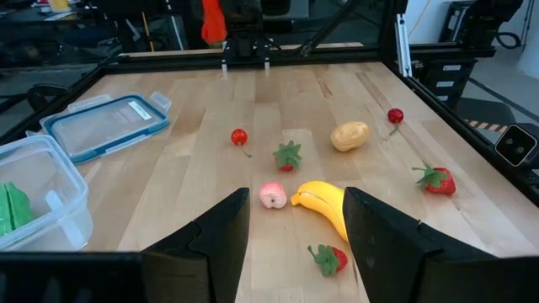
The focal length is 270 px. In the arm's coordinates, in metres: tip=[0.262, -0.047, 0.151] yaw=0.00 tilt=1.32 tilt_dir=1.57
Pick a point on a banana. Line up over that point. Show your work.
Banana: at (318, 194)
Spot straight below the gripper: below the image
Gap right in the image: about 0.039 m
Gap up in the image: about 0.141 m
Image right, in the arm's axes = (cos(yaw), sin(yaw)) = (cos(0.00), sin(0.00)) = (1.000, 0.000)
Image up, in the arm's axes = (-sin(yaw), cos(yaw)) = (0.000, 1.000)
Move = gap right * image right + gap up * image up = 0.039 * (1.000, 0.000) + 0.141 * (0.000, 1.000) = (0.039, 0.141) m
New position = tip + move = (0.262, -0.047) + (0.039, 0.141) = (0.301, 0.094) m
Length of the move = sqrt(0.039^2 + 0.141^2) = 0.146 m
Lined up already (within 0.02 m)? 0.146 >= 0.02, so no
